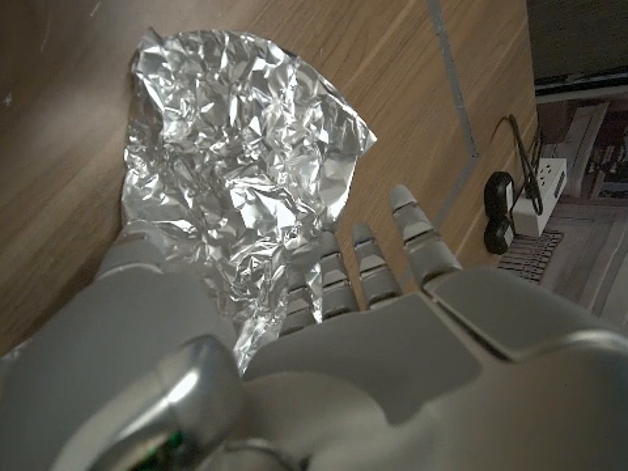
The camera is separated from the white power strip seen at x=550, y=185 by 60.5 cm.
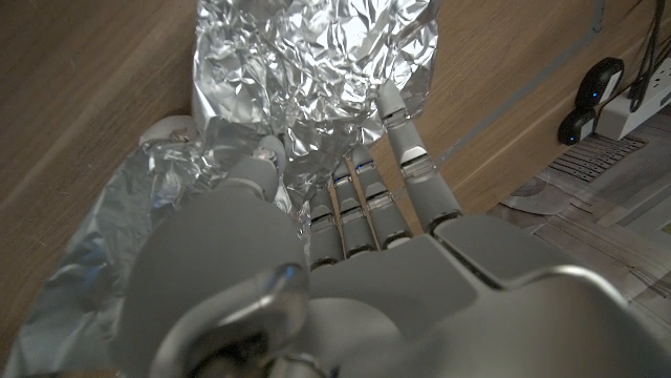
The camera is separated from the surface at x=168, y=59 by 20.4 cm.
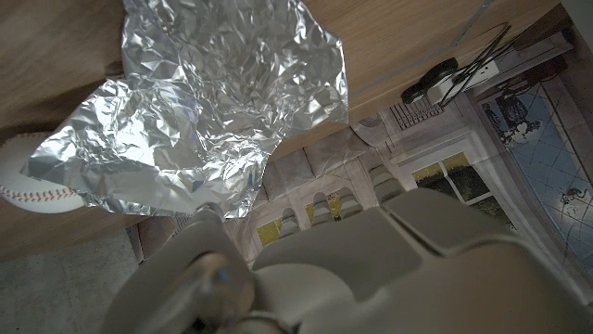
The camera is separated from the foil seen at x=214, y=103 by 15.3 cm.
